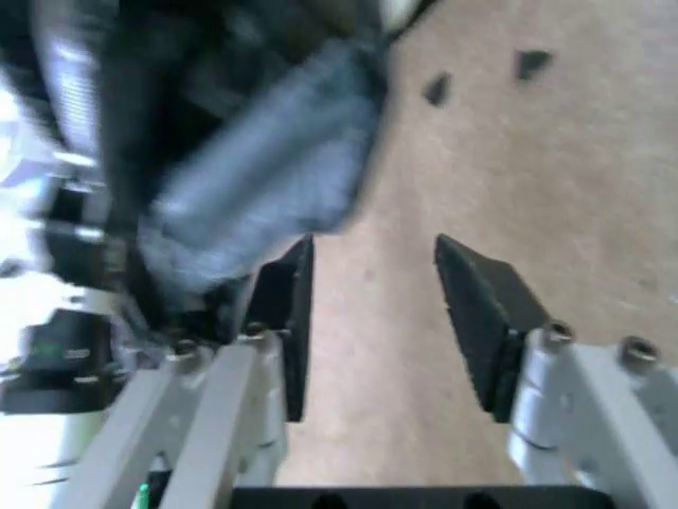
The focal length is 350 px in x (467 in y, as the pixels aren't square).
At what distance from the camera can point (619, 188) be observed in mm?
390

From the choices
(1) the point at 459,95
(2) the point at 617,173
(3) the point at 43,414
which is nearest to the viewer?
(3) the point at 43,414

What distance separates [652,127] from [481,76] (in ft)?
0.724

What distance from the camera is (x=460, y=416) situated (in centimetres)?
48.1

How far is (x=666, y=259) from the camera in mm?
354

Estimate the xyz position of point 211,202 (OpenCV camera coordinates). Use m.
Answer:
(-0.043, -0.015, 0.121)

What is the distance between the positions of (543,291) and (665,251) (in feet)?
0.385

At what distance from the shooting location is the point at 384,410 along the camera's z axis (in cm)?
57.3

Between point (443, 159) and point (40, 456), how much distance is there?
0.541 m

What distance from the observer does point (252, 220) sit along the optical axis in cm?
12.5

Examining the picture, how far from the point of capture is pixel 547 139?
452 millimetres

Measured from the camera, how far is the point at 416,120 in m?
0.605

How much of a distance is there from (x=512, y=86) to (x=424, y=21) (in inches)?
7.93

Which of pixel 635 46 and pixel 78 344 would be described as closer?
pixel 78 344

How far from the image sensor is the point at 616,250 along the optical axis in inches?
15.14

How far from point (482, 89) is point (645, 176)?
0.228m

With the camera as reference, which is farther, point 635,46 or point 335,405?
point 335,405

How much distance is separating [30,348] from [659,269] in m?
0.552

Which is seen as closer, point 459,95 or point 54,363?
point 54,363

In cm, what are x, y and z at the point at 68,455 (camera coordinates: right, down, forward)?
(-16.2, 9.0, 20.7)

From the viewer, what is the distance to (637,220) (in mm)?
375

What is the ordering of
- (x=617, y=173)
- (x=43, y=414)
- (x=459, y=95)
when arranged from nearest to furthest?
(x=43, y=414) → (x=617, y=173) → (x=459, y=95)

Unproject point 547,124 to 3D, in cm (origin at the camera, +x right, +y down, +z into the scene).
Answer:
(28.3, -13.2, 45.4)
